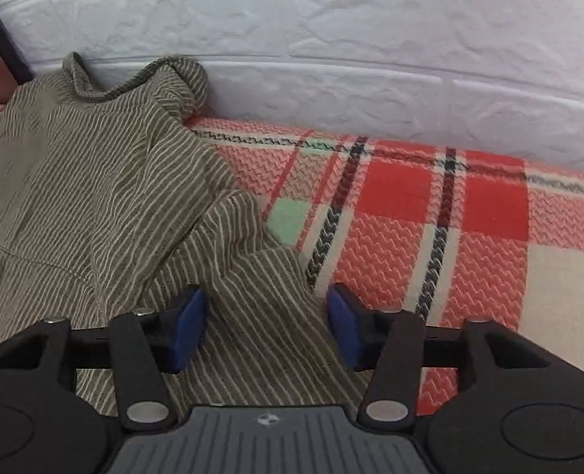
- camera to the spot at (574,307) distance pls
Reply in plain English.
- Measured from the camera, the spot at (574,307) is 12.8 centimeters away.
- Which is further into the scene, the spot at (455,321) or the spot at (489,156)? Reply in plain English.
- Of the spot at (455,321) and the spot at (489,156), the one farther from the camera is the spot at (489,156).
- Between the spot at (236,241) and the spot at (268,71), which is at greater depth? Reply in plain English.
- Ranking the spot at (236,241) and the spot at (268,71) by depth, the farther comes out as the spot at (268,71).
